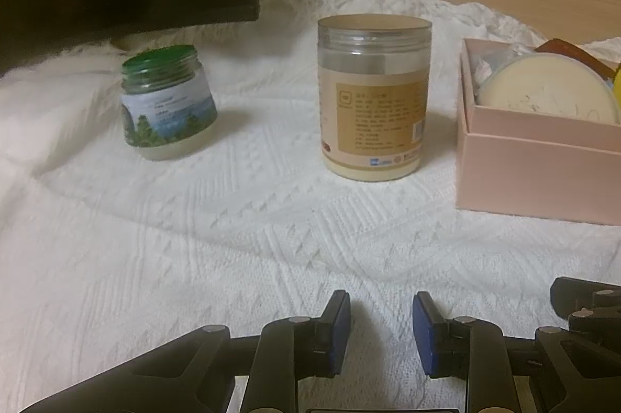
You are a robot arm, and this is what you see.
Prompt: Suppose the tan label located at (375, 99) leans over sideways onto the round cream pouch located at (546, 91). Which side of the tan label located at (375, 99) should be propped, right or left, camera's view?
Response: right

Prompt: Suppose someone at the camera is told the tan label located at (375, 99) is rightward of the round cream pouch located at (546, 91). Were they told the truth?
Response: no

